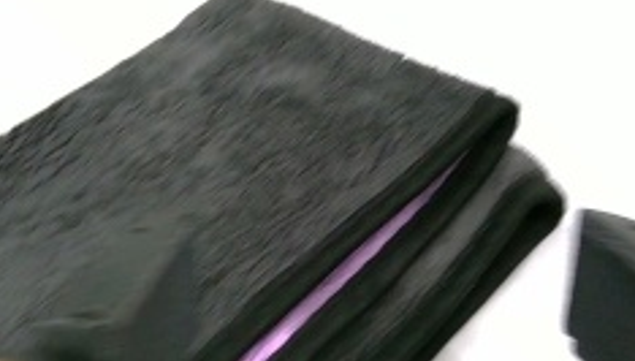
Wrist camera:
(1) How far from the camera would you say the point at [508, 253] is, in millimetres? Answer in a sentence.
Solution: From the lens, the point at [508, 253] is about 164 millimetres away.
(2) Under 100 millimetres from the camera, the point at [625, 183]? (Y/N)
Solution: N
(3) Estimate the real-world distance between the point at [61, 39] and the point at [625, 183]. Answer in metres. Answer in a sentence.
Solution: The point at [61, 39] and the point at [625, 183] sit about 0.246 metres from each other.
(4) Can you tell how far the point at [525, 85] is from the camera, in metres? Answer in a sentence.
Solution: The point at [525, 85] lies at roughly 0.208 metres from the camera.
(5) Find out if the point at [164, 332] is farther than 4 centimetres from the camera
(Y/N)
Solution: Y
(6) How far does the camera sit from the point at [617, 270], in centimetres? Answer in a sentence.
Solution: In this image, the depth of the point at [617, 270] is roughly 8.3 centimetres.
